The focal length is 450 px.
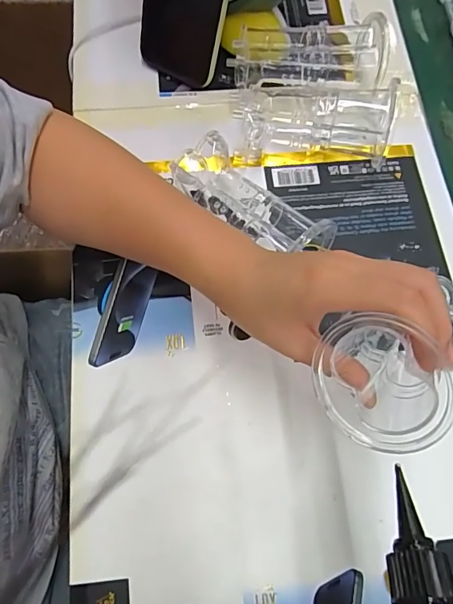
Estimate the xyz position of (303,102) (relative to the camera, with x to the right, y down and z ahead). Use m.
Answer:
(0.068, -0.177, 0.407)

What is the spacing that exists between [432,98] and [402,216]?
20.1cm

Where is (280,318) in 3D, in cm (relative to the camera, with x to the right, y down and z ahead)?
(3.0, 0.9, 25.3)

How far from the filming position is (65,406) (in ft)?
1.46

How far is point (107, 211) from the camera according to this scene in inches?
13.03

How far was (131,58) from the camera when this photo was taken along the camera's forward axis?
44.8cm

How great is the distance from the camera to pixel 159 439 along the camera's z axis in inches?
13.21

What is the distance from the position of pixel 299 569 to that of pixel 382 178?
0.33 meters

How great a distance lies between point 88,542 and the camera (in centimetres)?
30.9

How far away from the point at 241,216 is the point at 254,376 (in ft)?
0.41

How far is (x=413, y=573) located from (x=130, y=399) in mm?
222

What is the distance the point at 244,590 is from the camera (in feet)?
0.99

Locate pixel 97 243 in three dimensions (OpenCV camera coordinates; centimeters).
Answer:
(-10.1, -4.5, 35.3)

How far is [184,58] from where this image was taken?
539 mm

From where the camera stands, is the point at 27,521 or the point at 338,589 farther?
the point at 27,521

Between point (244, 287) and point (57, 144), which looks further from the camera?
point (57, 144)

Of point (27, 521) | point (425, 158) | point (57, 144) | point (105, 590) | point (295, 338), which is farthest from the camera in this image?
point (425, 158)

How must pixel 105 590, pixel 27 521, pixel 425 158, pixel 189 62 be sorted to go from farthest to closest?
pixel 189 62 > pixel 425 158 > pixel 27 521 > pixel 105 590

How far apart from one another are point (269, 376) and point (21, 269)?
33.5 cm

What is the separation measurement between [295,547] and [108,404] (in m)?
0.17

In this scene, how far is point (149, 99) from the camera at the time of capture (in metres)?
0.44

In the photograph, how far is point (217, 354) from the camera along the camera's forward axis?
0.35 metres
